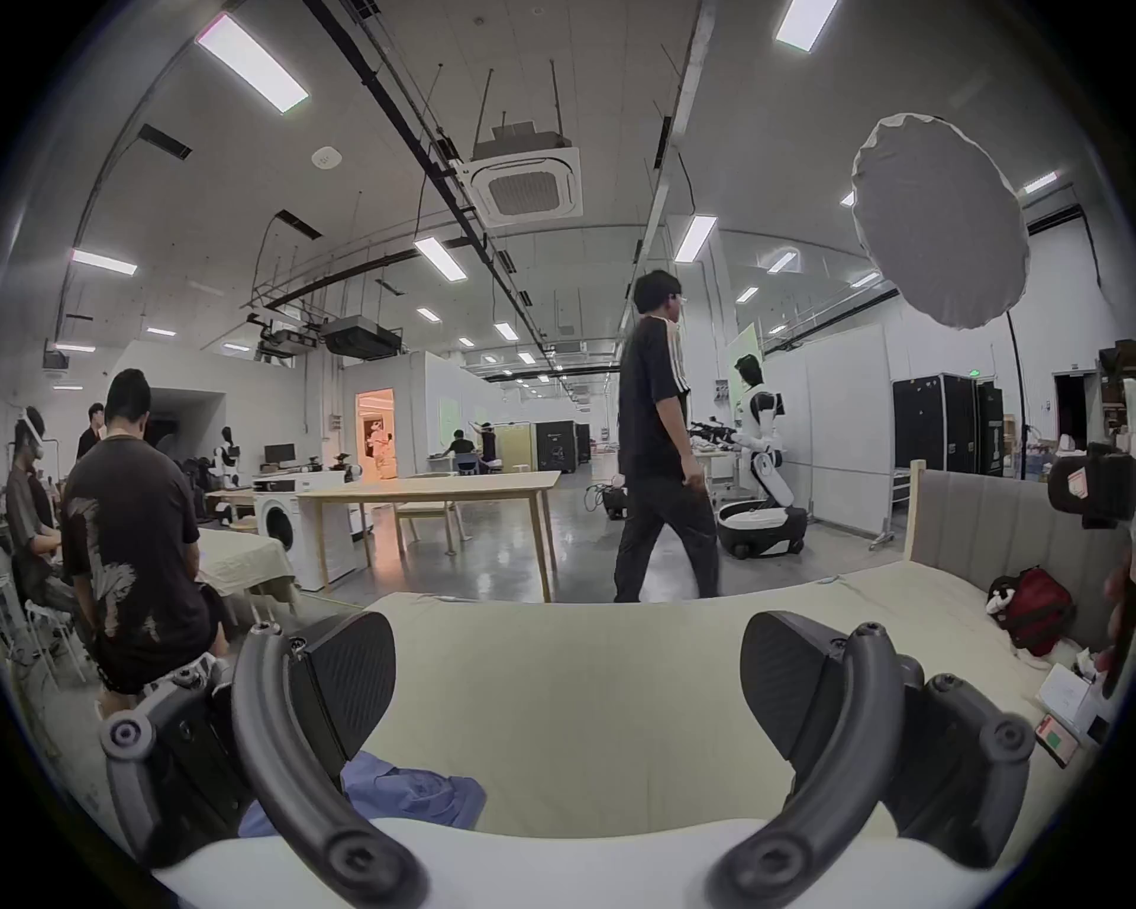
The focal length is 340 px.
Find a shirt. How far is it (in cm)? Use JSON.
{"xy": [652, 377], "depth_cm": 128.3}
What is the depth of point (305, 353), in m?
5.85
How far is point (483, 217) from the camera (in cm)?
274.1
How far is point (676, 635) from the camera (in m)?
0.76
